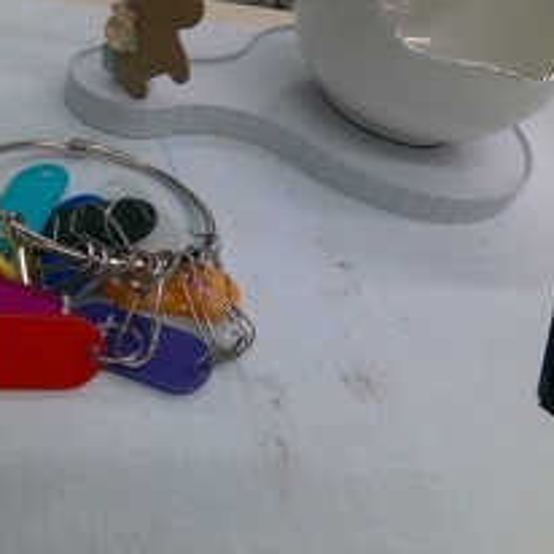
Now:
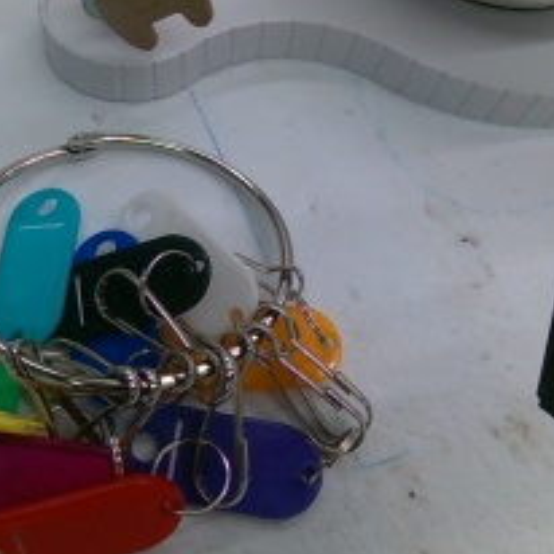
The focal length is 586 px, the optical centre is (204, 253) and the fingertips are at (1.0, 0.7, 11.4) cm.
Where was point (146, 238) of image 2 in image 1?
[115, 198]
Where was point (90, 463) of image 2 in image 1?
[46, 304]
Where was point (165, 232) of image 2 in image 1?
[130, 195]
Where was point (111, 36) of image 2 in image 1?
[115, 87]
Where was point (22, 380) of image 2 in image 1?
[14, 239]
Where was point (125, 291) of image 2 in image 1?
[94, 217]
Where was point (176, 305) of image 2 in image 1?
[129, 233]
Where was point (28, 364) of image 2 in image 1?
[19, 228]
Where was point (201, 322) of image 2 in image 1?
[144, 248]
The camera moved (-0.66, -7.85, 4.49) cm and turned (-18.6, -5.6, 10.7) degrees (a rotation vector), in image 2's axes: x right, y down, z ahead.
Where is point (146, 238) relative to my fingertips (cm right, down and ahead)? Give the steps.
In image 1: (115, 198)
Lens distortion: small
With the camera's turn undone = (115, 198) rotated by (18.6, 5.6, -10.7) degrees = (140, 10)
Shift in y = 10 - 238 = -228 px
Pixels from centre = 10 - 253 = -243 px
Depth = (focal length × move down - pixels from centre × move ahead) / shift = (586 × (-7.85) - (-243) × 4.49) / (-228) = (-4600.1 - (-1091.07)) / (-228) = -3509.03 / (-228) = 15.4 cm
Right of the camera = (x - centre x) × depth / focal length = (146 - 204) × 15.4 / 586 = -1.5 cm
Down from the camera = (y - centre y) × depth / focal length = (238 - 253) × 15.4 / 586 = -0.4 cm
Offset = (right, down, depth) - fingertips = (-1.5, -0.4, 15.4) - (1.0, 0.7, 11.4) = (-2.5, -1.1, 4.0) cm
Between the fingers? no
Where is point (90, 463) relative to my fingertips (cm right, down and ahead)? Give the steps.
In image 1: (46, 304)
Lens distortion: small
With the camera's turn undone = (46, 304) rotated by (18.6, 5.6, -10.7) degrees = (98, 136)
Shift in y = 136 - 463 = -327 px
Pixels from centre = 136 - 253 = -117 px
Depth = (focal length × move down - pixels from centre × move ahead) / shift = (586 × (-7.85) - (-117) × 4.49) / (-327) = (-4600.1 - (-525.33)) / (-327) = -4074.77 / (-327) = 12.5 cm
Right of the camera = (x - centre x) × depth / focal length = (90 - 204) × 12.5 / 586 = -2.4 cm
Down from the camera = (y - centre y) × depth / focal length = (463 - 253) × 12.5 / 586 = 4.5 cm
Offset = (right, down, depth) - fingertips = (-2.4, 4.5, 12.5) - (1.0, 0.7, 11.4) = (-3.4, 3.8, 1.1) cm
Between the fingers? no
